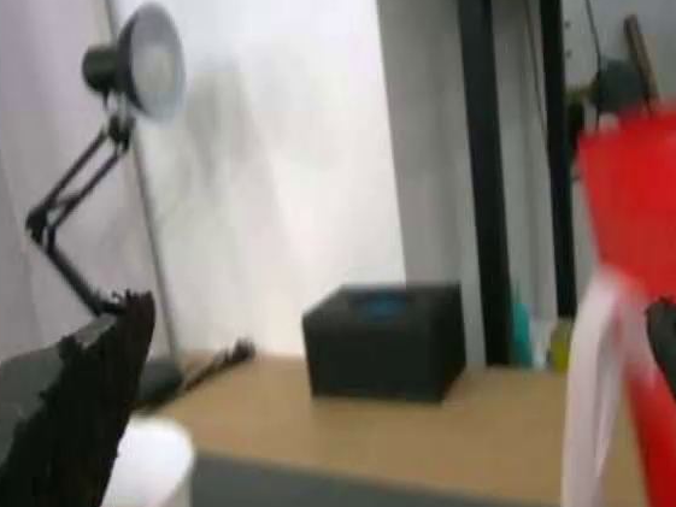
**depth from camera for the black box at (377,341)
Reply in plain English.**
By my estimate, the black box at (377,341) is 0.801 m from the camera.

